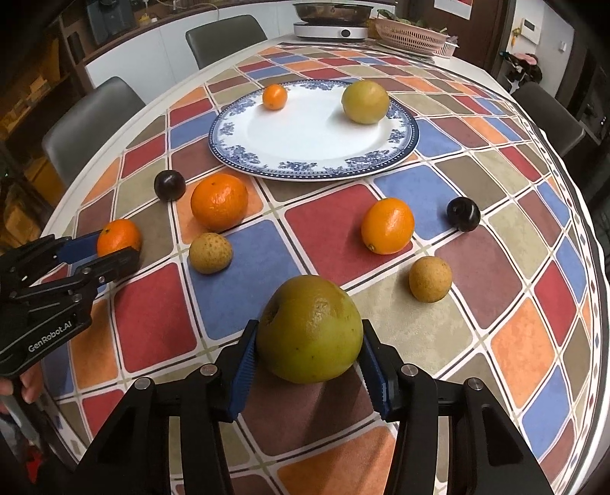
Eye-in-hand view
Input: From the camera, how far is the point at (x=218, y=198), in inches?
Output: ~5.3 inches
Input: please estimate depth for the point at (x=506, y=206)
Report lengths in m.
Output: ~0.166 meters
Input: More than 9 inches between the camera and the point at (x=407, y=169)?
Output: no
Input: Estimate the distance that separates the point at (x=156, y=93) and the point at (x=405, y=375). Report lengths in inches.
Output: ~47.8 inches
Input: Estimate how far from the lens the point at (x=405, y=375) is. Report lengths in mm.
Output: ~71 millimeters
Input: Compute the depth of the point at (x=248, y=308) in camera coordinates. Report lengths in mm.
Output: ~134 millimeters
